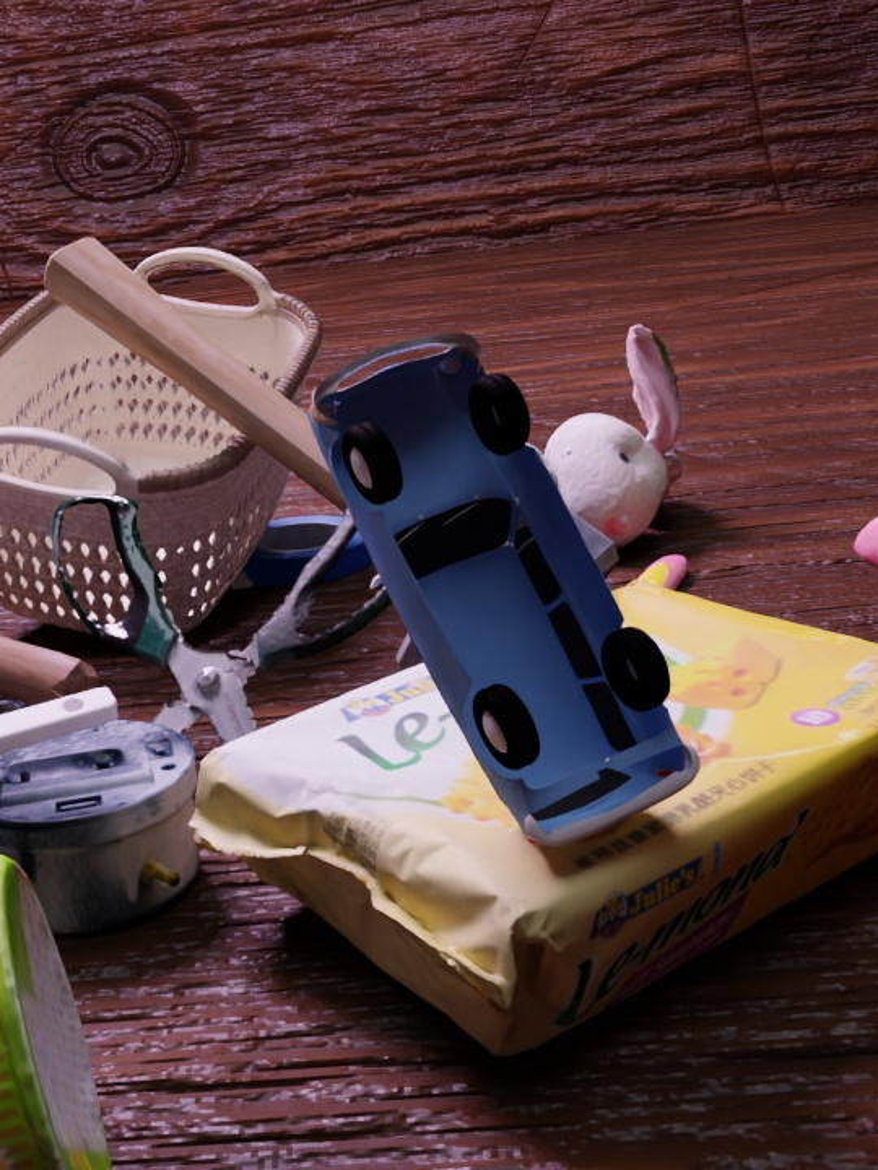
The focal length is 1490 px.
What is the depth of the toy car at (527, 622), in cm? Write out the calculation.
Edge pixels: (375, 350), (627, 816)
Physical size: about 15.5 cm
Size in the image = sqrt((627 - 375)^2 + (816 - 350)^2) = 530 px
Depth = focal length * physical size / size in the image = 1490 * 15.5 / 530 = 43.6 cm
